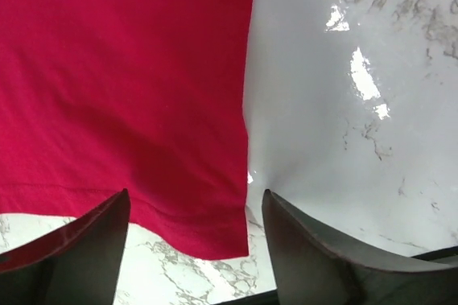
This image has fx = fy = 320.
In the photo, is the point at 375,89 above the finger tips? Yes.
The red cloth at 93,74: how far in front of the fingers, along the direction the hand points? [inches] Close to 1.6 in.
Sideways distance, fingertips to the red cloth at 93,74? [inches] Roughly 1.8 in to the left for the red cloth at 93,74.
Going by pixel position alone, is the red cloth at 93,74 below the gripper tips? No.
